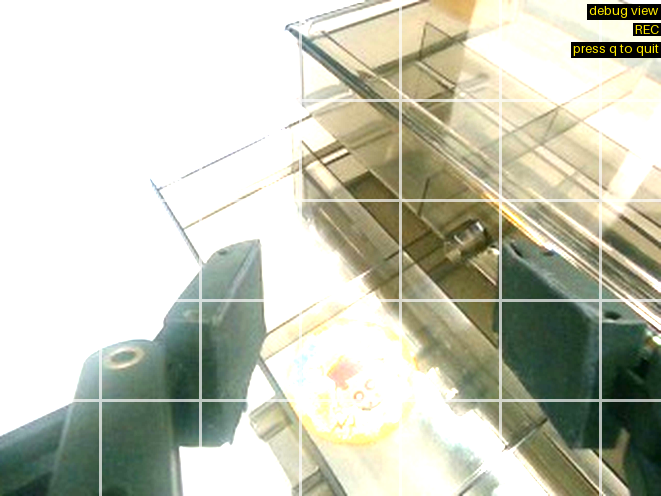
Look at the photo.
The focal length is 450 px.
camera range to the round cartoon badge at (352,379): 0.149 m
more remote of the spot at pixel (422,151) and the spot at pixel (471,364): the spot at pixel (471,364)
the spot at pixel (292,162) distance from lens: 0.202 m
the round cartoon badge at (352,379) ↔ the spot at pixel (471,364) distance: 0.069 m
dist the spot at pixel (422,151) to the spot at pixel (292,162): 0.084 m
